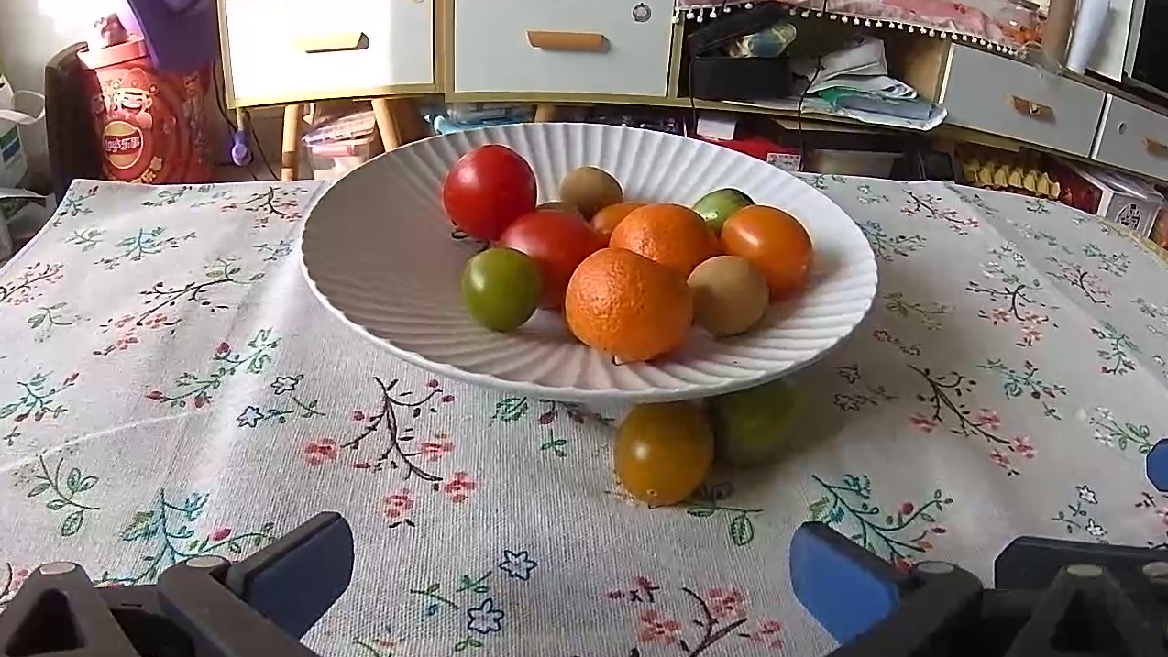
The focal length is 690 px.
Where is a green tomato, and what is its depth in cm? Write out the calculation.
Pixel: (501, 290)
Endpoints: (488, 328), (512, 249)
Size in pixels = sqrt((512 - 488)^2 + (328 - 249)^2) = 83 px
True size: about 2.7 cm
Depth = focal length * true size / size in pixels = 690 * 2.7 / 83 = 22.4 cm
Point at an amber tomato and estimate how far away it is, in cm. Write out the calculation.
Pixel: (664, 452)
Endpoints: (613, 453), (713, 453)
Size in pixels = 713 - 613 = 100 px
True size: about 2.7 cm
Depth = focal length * true size / size in pixels = 690 * 2.7 / 100 = 18.6 cm
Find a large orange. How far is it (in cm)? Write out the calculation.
Pixel: (630, 305)
Endpoints: (568, 285), (691, 331)
Size in pixels = sqrt((691 - 568)^2 + (331 - 285)^2) = 131 px
True size: about 3.8 cm
Depth = focal length * true size / size in pixels = 690 * 3.8 / 131 = 20.0 cm
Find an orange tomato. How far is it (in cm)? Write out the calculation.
Pixel: (767, 248)
Endpoints: (734, 213), (807, 275)
Size in pixels = sqrt((807 - 734)^2 + (275 - 213)^2) = 96 px
True size: about 3.3 cm
Depth = focal length * true size / size in pixels = 690 * 3.3 / 96 = 23.7 cm
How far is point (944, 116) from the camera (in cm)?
105.1
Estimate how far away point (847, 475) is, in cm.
19.8
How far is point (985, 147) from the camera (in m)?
1.207
